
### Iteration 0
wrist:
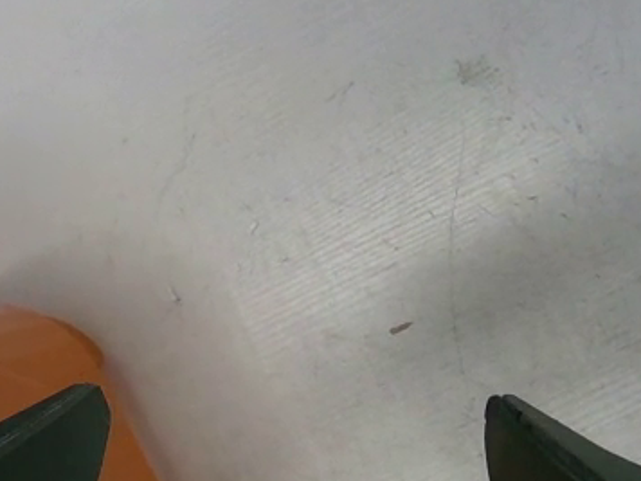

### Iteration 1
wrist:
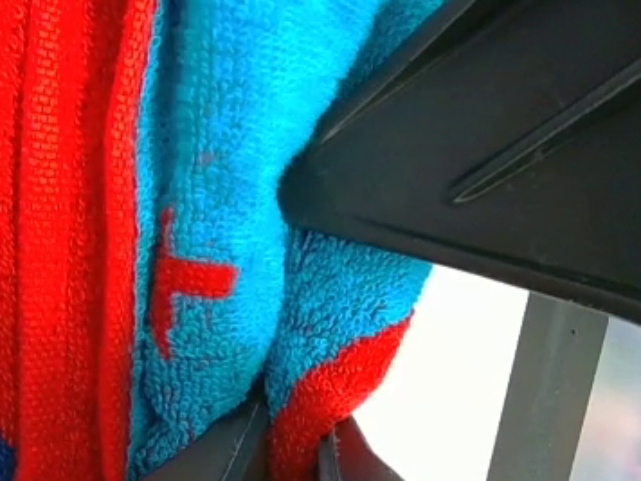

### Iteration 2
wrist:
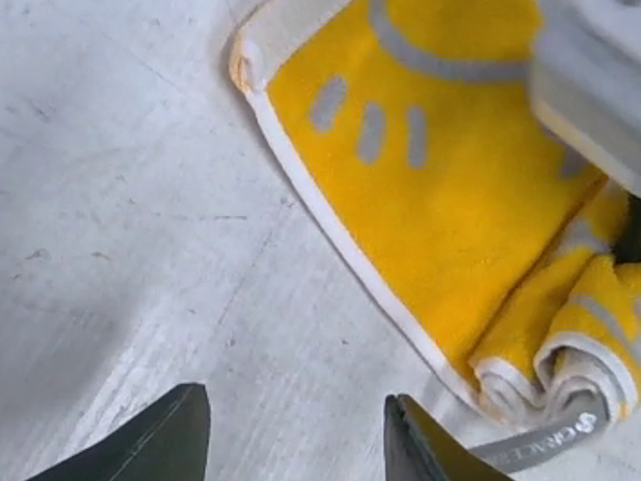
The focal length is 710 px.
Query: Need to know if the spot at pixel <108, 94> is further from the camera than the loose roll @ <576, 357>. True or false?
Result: False.
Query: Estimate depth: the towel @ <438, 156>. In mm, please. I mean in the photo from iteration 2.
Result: 265 millimetres.
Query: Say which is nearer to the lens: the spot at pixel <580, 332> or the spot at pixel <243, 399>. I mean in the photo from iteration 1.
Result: The spot at pixel <243, 399>.
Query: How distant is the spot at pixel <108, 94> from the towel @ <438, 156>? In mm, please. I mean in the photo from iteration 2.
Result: 119 millimetres.
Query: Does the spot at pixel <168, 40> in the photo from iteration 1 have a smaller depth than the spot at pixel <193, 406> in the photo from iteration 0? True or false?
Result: True.
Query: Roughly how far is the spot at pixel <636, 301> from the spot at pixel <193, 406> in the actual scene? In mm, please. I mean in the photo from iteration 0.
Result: 237 millimetres.
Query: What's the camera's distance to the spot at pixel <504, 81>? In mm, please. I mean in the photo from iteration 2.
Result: 276 millimetres.
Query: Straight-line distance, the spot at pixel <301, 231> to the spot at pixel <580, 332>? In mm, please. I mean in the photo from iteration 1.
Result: 281 millimetres.
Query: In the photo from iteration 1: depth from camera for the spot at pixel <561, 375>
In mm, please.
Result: 350 millimetres.
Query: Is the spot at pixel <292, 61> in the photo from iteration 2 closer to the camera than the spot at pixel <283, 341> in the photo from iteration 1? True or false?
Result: False.
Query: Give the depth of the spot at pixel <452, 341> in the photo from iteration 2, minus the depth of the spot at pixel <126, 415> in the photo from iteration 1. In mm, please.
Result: 159 millimetres.
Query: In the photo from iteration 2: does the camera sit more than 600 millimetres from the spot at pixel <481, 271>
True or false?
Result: False.
